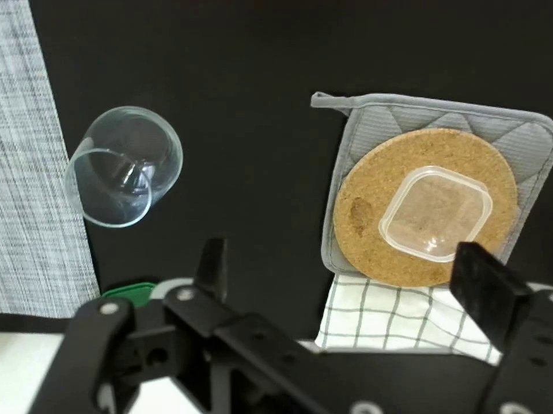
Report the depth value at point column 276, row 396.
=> Around 7.9 centimetres.
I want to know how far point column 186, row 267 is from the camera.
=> 51.0 centimetres or so.
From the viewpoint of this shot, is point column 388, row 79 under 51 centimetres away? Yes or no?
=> yes
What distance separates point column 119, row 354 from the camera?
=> 9.9 centimetres or so.
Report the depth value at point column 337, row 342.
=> That's 53.0 centimetres.
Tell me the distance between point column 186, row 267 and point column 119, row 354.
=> My estimate is 41.9 centimetres.
